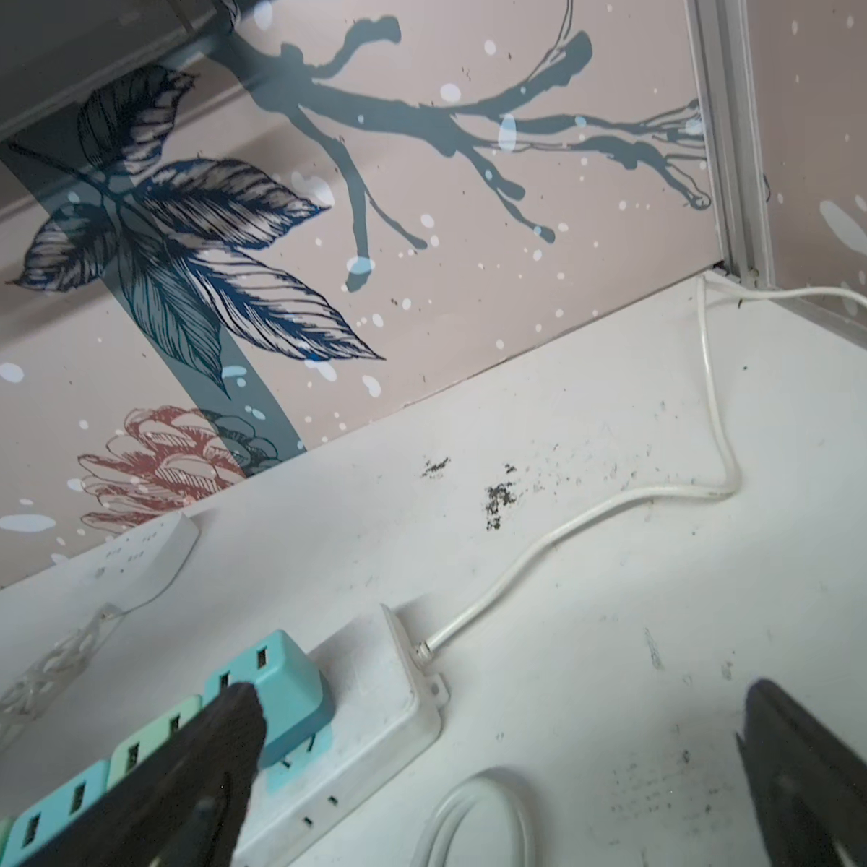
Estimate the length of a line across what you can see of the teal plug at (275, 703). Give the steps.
True span ≈ 5.0 cm
Edge pixels: (237, 657), (306, 740)
Span in pixels = √((306 - 237)² + (740 - 657)²) = 108 px
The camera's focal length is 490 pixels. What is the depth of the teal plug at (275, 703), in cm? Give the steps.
Depth = focal length · true span / span in pixels = 490 · 5.0 / 108 = 22.7 cm
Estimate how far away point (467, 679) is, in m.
0.267
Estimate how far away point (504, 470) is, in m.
0.396
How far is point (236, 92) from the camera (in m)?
0.457
